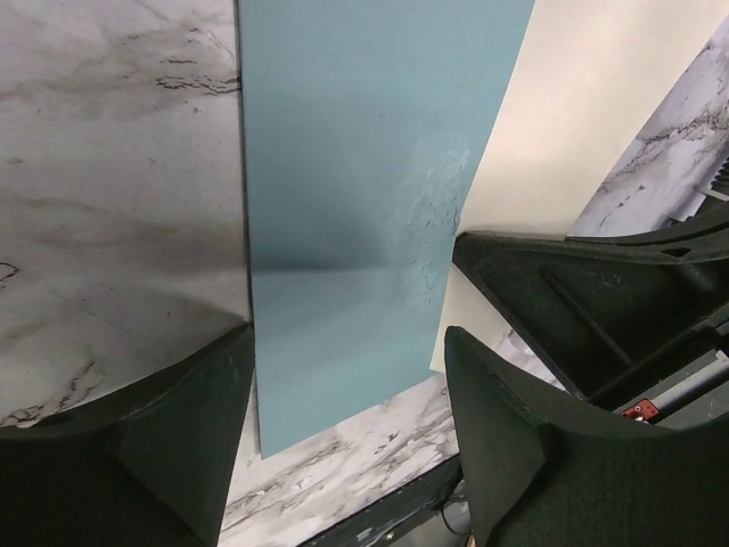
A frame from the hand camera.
Is the camera closer to the envelope at (353,205) than to the surface at (534,406)? (yes/no)
=> no
Is the camera closer to the surface at (707,342) than to the surface at (505,181)? (yes/no)
=> yes
Is the camera closer to the surface at (340,460) than to the surface at (23,143)? (yes/no)
=> no
What is the distance between the camera and the surface at (319,457)?
=> approx. 24.6 cm
Range to the surface at (332,433)?
=> approx. 23.7 cm
Estimate how far the envelope at (353,205) lies from the surface at (340,460) in the physical scene.
=> approx. 18.0 cm
